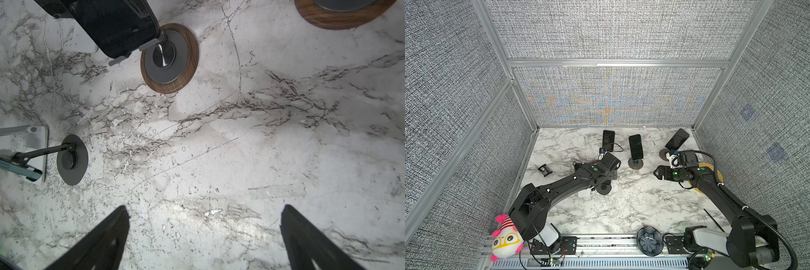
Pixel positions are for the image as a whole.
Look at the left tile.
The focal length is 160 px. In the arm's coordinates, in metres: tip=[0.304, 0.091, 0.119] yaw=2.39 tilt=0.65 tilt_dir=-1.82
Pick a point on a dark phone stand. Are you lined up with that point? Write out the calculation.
Dark phone stand: at (72, 160)
Going straight down, the gripper lands at: (232, 176)
Offset right in the picture ≈ -0.283 m
Offset up in the picture ≈ 0.007 m
Picture right, in the arm's axes = (cos(yaw), sin(yaw)) = (cos(2.39), sin(2.39)) = (-0.731, 0.683)
Picture up, in the arm's axes = (-sin(yaw), cos(yaw)) = (-0.683, -0.731)
Move = offset right · picture right + offset up · picture up = -0.283 · (-0.731, 0.683) + 0.007 · (-0.683, -0.731) = (0.202, -0.198) m
Target = tip + move = (0.304, 0.091) + (0.202, -0.198) = (0.506, -0.107) m
Distance to move = √(0.202² + (-0.198)²) = 0.283 m
Lined up (within 0.02 m)? 0.283 ≥ 0.02, so no
